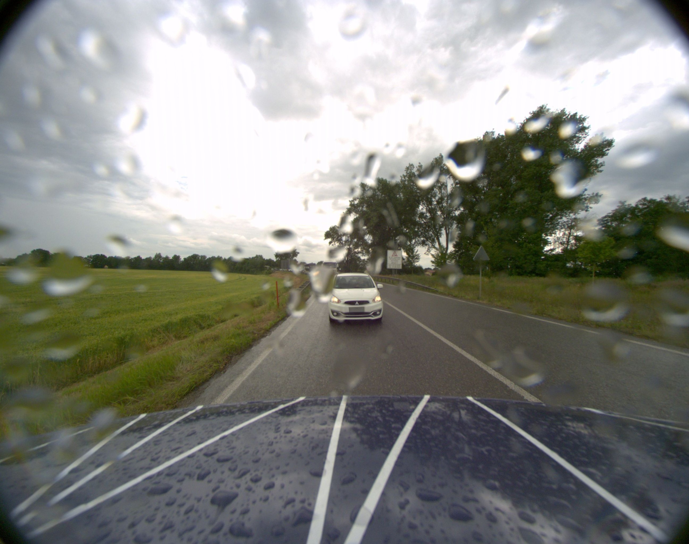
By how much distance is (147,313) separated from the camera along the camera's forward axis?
519 inches

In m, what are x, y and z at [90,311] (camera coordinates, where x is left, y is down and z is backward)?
(14.15, 2.03, -13.42)

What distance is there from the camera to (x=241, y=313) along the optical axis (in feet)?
45.5

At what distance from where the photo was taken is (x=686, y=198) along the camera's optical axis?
25737mm

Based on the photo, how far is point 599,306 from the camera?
11.6 meters

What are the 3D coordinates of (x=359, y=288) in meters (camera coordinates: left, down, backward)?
(-0.51, 0.52, -9.14)

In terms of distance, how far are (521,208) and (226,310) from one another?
154ft

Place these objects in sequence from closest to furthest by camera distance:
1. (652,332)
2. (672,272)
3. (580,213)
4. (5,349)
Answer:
(652,332), (5,349), (672,272), (580,213)

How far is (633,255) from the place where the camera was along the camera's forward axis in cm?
2836

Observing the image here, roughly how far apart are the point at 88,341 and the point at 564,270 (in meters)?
47.4

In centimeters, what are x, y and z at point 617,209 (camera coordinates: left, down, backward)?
(-3795, -911, -3374)

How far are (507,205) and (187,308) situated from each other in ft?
163

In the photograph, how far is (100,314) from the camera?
1217 cm

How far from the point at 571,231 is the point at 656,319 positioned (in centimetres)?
3948

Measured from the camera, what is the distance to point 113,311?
1321 centimetres

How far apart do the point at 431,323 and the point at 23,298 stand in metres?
28.3

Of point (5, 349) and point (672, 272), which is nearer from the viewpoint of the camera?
point (5, 349)

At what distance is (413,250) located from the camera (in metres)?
44.0

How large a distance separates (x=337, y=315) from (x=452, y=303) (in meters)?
6.94

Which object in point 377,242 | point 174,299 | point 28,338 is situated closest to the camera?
point 28,338

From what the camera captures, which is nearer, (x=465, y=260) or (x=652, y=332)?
(x=652, y=332)

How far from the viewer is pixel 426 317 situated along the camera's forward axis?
8.44 metres

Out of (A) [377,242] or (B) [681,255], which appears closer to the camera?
(B) [681,255]
